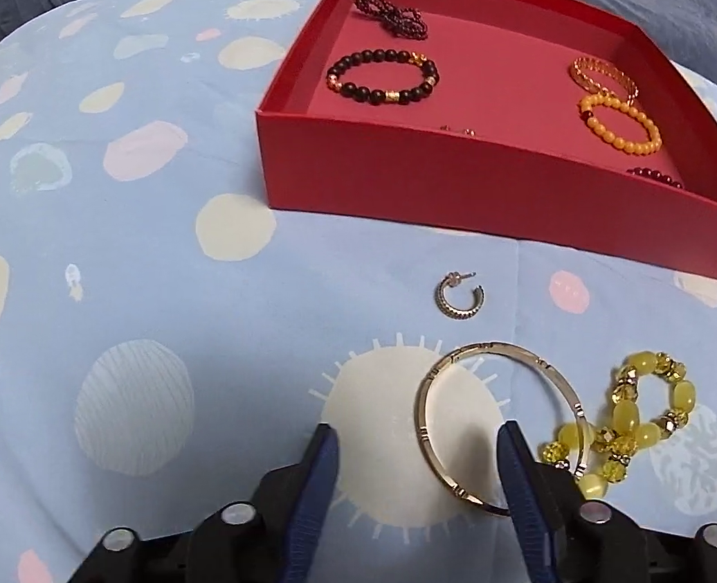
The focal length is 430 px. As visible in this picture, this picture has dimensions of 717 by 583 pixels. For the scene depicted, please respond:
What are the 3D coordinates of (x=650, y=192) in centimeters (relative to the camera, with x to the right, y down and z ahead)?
(11.1, -4.1, 13.4)

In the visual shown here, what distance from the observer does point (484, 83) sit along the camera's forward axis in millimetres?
239

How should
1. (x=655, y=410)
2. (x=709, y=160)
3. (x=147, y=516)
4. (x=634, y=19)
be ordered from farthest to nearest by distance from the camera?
(x=634, y=19) > (x=709, y=160) > (x=655, y=410) > (x=147, y=516)

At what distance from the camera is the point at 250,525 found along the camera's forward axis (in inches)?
2.97

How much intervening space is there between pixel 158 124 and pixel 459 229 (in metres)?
0.17

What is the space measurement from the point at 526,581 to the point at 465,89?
25.0cm

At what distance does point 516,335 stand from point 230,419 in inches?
4.11

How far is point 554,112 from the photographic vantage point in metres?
0.23

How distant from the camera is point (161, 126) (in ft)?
0.66

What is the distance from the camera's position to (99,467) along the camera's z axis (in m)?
0.12

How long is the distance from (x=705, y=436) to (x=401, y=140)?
171mm

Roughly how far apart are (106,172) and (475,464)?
21.0 centimetres

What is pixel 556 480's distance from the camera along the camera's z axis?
0.266 feet

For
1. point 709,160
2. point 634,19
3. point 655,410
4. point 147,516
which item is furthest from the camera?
point 634,19

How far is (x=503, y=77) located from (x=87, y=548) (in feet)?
1.07

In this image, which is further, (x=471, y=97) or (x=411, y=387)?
(x=471, y=97)

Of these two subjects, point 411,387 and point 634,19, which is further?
point 634,19

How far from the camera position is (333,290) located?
0.506ft

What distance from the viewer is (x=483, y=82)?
0.24 m

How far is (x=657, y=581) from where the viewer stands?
51 millimetres

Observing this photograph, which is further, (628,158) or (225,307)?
(628,158)

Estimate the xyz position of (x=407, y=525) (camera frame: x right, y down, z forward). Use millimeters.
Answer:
(13, 70, 113)

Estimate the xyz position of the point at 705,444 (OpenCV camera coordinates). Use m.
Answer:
(0.143, 0.062, 0.125)
